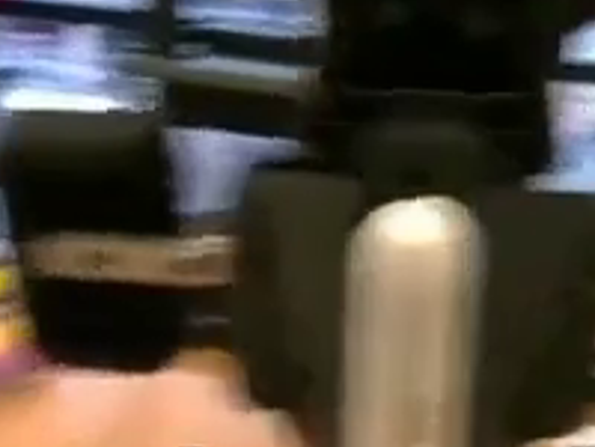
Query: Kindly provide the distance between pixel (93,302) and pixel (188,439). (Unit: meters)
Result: 0.339 m
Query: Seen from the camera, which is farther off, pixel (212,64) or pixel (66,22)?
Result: pixel (66,22)
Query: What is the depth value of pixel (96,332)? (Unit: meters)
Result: 0.228 m
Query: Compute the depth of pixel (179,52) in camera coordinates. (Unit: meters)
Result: 1.085 m
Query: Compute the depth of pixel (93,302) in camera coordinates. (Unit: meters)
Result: 0.224 m
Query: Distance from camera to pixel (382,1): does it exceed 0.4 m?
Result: no
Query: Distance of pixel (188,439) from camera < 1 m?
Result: yes
